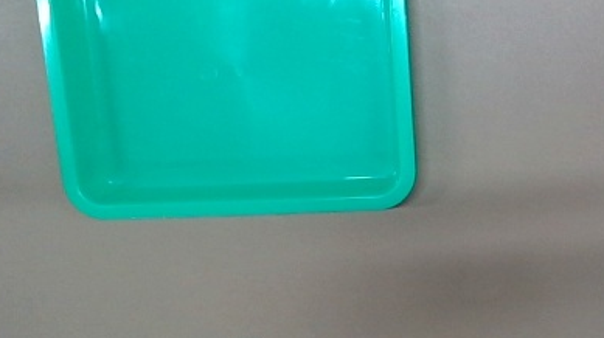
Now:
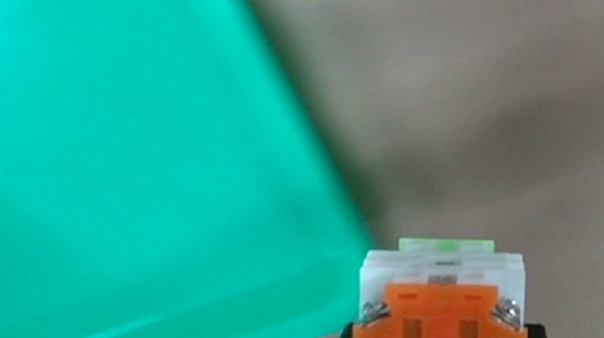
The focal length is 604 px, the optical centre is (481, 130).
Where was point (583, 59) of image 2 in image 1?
[542, 116]
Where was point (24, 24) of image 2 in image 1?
[295, 15]
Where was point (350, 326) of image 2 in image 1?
on the gripper
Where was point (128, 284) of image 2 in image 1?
[272, 159]
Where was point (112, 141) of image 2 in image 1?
[305, 82]
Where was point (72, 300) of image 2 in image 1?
[238, 158]
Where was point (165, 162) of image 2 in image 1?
[326, 100]
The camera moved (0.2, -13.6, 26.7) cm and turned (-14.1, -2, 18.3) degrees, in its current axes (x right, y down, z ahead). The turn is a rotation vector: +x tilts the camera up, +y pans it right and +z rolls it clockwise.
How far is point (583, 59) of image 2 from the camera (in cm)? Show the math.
In image 1: (542, 116)
Lens distortion: small
Without the rotation = (542, 116) rotated by (14.1, 2, -18.3) degrees = (534, -58)
Parallax in y = -58 − 59 = -117 px
Pixels from centre = -58 − 130 = -188 px
Depth = (focal length × move down − pixels from centre × move ahead) / parallax = (604 × (-13.6) − (-188) × 26.7) / (-117) = (-8214.4 − (-5019.6)) / (-117) = -3194.8 / (-117) = 27.3 cm
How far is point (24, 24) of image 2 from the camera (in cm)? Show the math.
In image 1: (295, 15)
Lens distortion: too large to triangulate
Depth by eye ≈ 26.4 cm
